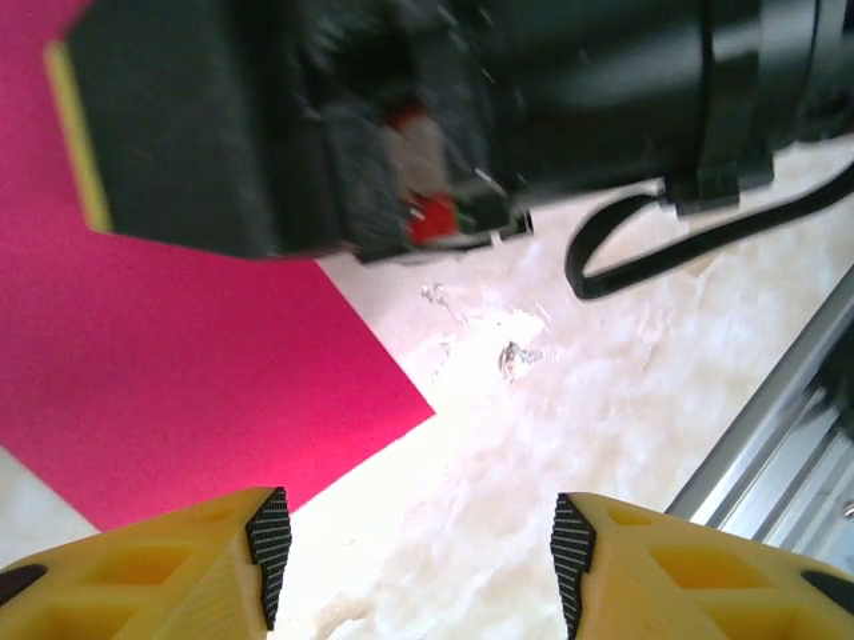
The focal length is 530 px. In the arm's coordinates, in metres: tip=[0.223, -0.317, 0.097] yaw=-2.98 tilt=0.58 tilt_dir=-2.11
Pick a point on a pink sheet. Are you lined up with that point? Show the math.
Pink sheet: pixel (174, 379)
Where the gripper would land: (321, 424)
Offset right in the picture ≈ -0.044 m
Offset up in the picture ≈ 0.016 m
Picture right, in the arm's axes = (cos(yaw), sin(yaw)) = (cos(-2.98), sin(-2.98)) = (-0.987, -0.161)
Picture up, in the arm's axes = (-sin(yaw), cos(yaw)) = (0.161, -0.987)
Move = offset right * picture right + offset up * picture up = -0.044 * (-0.987, -0.161) + 0.016 * (0.161, -0.987) = (0.046, -0.009) m
Target = tip + move = (0.223, -0.317) + (0.046, -0.009) = (0.269, -0.326) m
Length of the move = sqrt(0.046^2 + (-0.009)^2) = 0.047 m
Lined up (within 0.02 m)? 0.047 >= 0.02, so no
